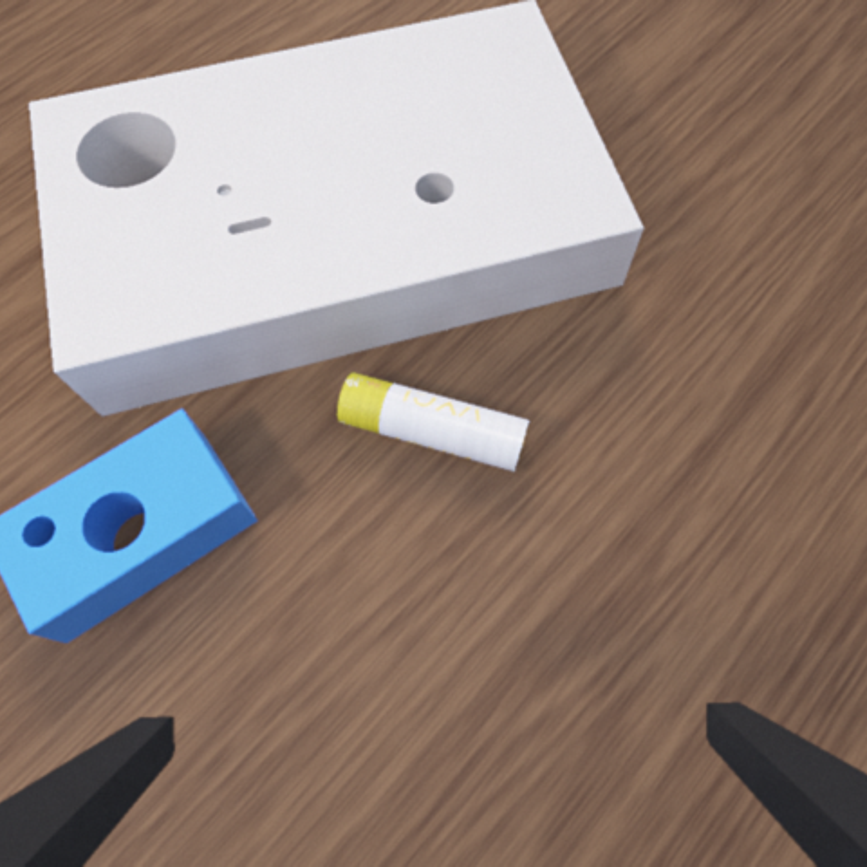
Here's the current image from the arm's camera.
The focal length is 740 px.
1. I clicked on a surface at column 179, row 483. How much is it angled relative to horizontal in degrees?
approx. 0 degrees
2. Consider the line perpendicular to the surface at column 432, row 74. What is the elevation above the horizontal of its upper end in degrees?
approx. 90 degrees
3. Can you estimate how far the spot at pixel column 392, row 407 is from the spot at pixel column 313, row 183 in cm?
approx. 8.8 centimetres
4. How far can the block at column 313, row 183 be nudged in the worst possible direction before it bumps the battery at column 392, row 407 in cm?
approx. 1.5 centimetres
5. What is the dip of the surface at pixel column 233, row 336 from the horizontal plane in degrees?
approx. 89 degrees
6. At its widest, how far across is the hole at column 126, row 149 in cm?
approx. 3.7 centimetres
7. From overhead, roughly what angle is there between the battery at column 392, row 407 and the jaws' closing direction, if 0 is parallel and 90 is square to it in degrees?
approx. 18 degrees
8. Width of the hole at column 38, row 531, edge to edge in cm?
approx. 1.0 centimetres
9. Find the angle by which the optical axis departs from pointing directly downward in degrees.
approx. 23 degrees
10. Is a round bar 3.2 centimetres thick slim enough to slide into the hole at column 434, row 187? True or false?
false
